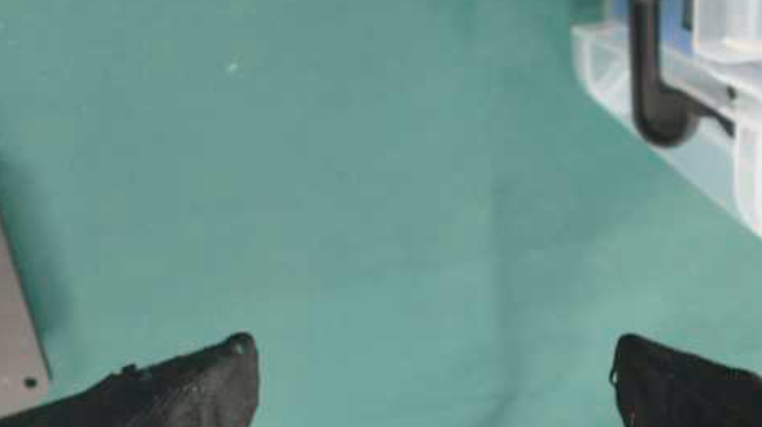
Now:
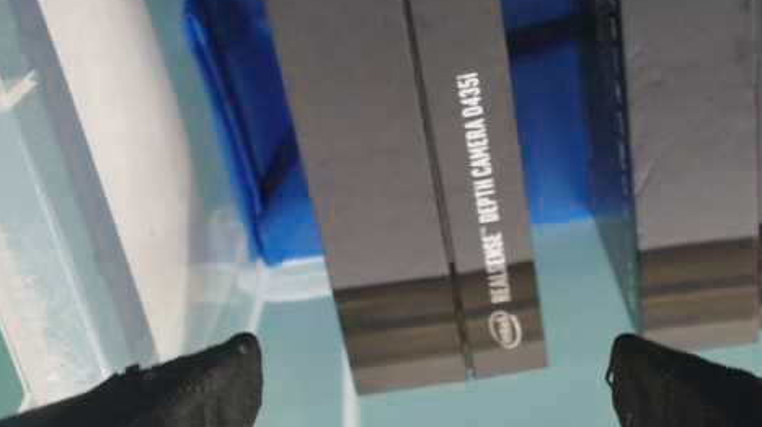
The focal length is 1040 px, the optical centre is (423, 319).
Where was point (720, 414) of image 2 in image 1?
on the gripper
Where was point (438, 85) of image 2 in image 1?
out of view
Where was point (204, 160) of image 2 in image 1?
out of view
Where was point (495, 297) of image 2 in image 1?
out of view
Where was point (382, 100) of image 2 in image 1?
out of view
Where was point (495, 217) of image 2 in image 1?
out of view
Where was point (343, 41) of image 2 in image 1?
out of view
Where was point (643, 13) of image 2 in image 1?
out of view
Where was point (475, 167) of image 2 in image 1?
out of view
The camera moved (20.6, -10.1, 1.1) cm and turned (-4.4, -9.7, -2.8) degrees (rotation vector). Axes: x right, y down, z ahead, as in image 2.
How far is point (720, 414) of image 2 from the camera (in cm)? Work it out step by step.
Same point in image 1: it moves with the camera, so can't triangulate
Depth ≈ 11.9 cm
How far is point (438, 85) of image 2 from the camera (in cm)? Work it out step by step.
Same point in image 1: out of view, so can't triangulate
Depth ≈ 23.7 cm
